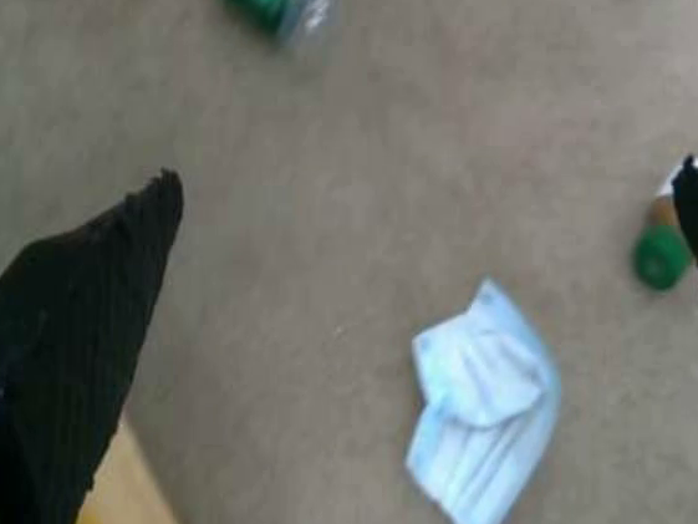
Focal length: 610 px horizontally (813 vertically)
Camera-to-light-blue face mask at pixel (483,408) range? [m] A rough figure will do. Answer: 0.38 meters
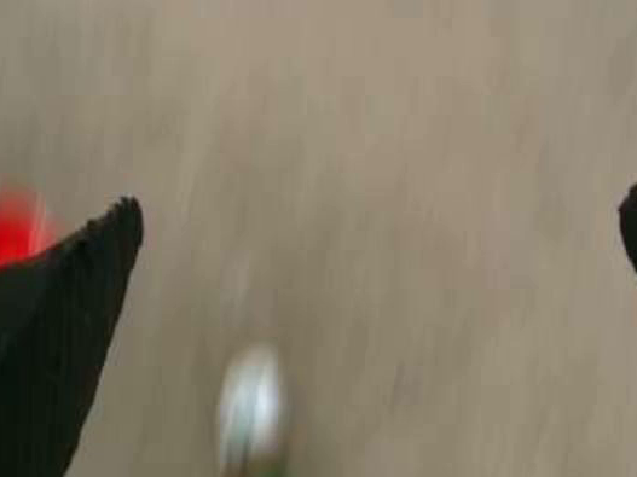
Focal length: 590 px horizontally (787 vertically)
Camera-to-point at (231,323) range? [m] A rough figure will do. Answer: 0.53 meters
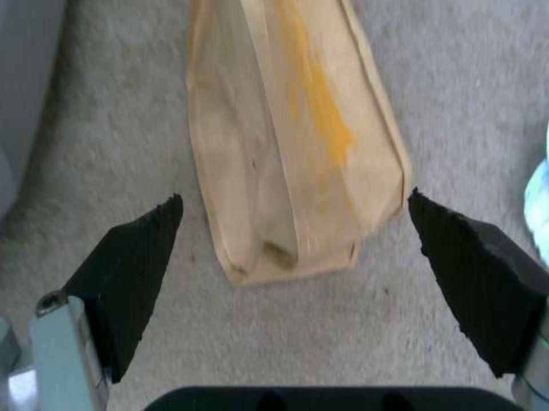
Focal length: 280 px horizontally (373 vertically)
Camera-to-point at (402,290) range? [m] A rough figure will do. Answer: 0.20 meters
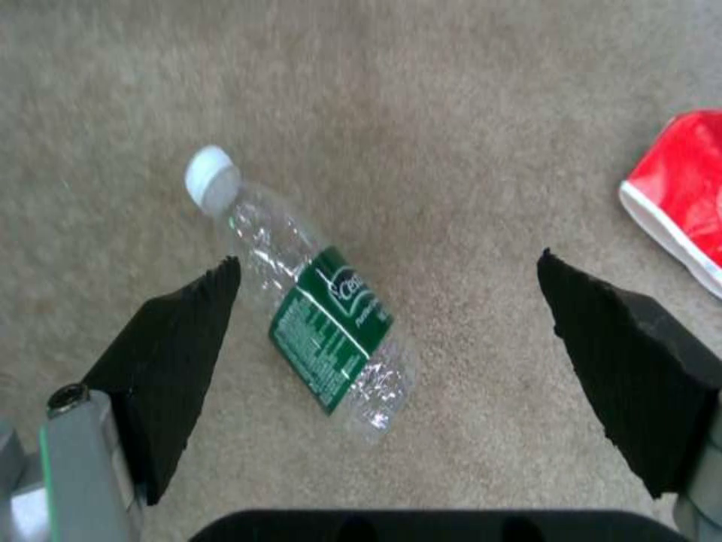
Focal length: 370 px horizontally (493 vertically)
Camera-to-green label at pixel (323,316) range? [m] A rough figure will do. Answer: 0.20 meters
